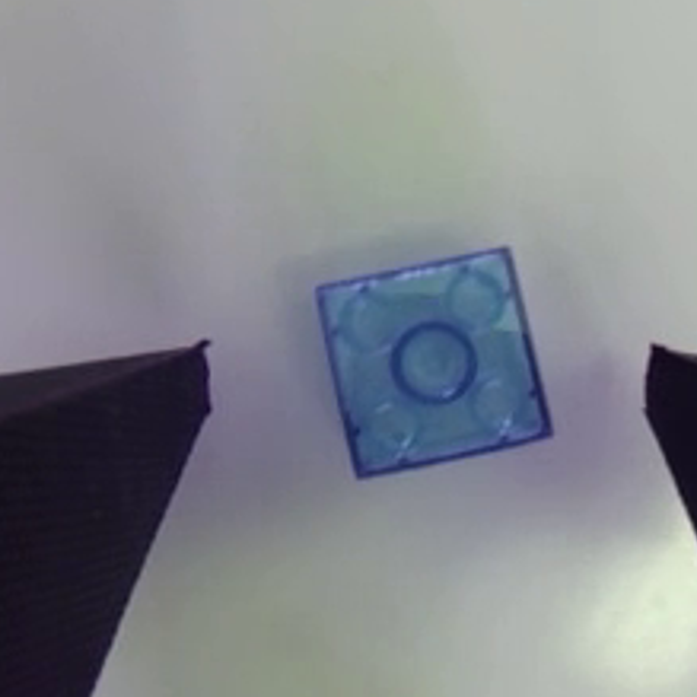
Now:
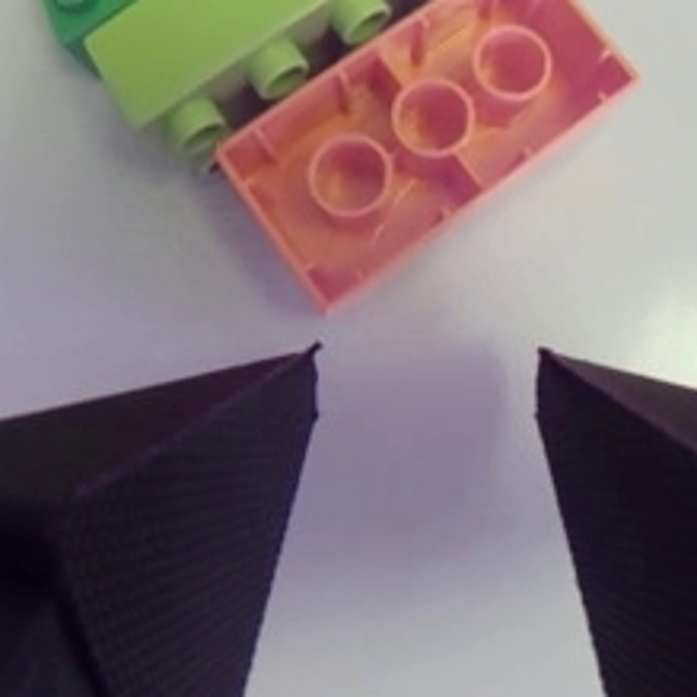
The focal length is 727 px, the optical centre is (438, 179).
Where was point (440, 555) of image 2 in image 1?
out of view
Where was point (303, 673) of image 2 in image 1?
out of view
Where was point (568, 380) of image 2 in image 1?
on the gripper
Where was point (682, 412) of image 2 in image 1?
on the gripper
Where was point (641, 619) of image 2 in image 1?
on the gripper
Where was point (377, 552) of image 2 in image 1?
out of view
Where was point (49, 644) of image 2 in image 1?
on the gripper
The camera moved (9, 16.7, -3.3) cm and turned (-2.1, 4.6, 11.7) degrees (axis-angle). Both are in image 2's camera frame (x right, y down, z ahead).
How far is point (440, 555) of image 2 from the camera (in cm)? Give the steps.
Match in image 1: out of view, so can't triangulate
Depth by eye: about 12.0 cm
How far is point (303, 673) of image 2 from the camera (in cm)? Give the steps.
Match in image 1: out of view, so can't triangulate
Depth by eye: about 11.3 cm
